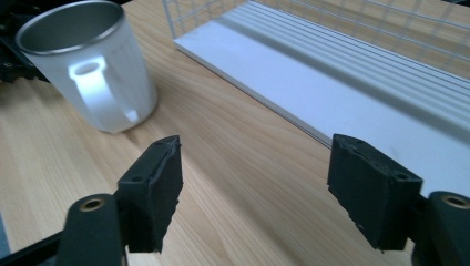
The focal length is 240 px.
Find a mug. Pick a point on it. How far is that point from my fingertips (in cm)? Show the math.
Where the fingertips would meet: at (253, 146), depth ≈ 11.2 cm
Mug: at (69, 34), depth ≈ 23.1 cm
Forward = object depth - fingertip depth = 23.1 - 11.2 = 11.9 cm
Right of the fingertips ≈ -16.8 cm
Down from the fingertips ≈ -10.1 cm
Distance = √(forward² + right² + down²) = √(11.9² + (-16.8)² + (-10.1)²) = 22.9 cm
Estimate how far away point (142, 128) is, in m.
0.258
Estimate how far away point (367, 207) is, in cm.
7.6
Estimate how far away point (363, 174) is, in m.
0.077
